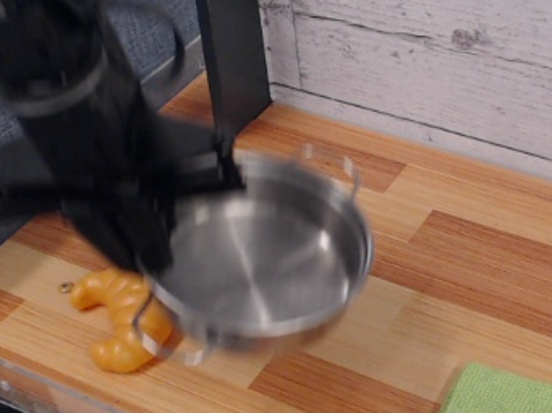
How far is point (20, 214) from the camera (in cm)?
39.0
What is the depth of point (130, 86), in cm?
37.4
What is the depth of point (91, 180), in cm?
36.2
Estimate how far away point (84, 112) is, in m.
0.336
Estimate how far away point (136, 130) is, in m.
0.371
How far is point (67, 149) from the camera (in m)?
0.351
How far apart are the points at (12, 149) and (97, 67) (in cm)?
6.9
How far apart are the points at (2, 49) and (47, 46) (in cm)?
1.4
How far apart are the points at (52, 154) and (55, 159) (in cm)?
0.3
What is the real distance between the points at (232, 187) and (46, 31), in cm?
9.8
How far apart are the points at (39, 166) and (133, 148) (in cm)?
3.6
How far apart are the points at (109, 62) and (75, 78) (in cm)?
3.3
